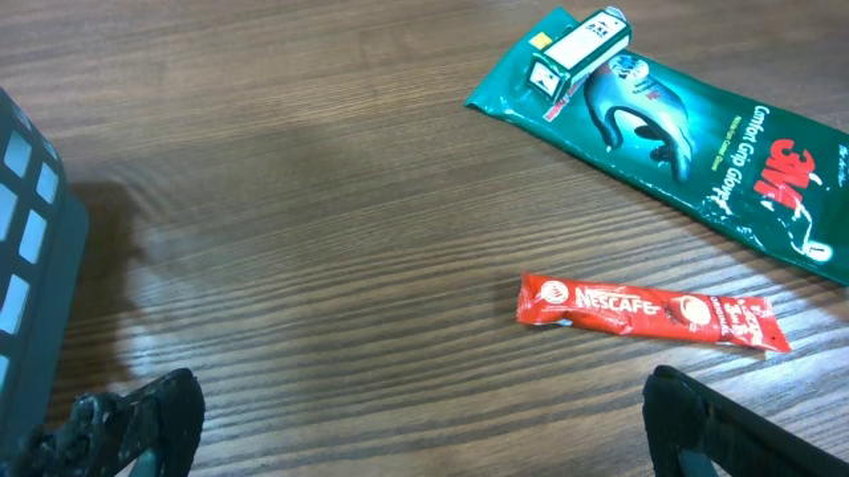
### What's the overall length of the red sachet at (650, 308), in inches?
5.9 inches

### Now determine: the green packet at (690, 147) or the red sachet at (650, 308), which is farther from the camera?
the green packet

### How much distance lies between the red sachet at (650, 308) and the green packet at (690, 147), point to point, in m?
0.133 metres

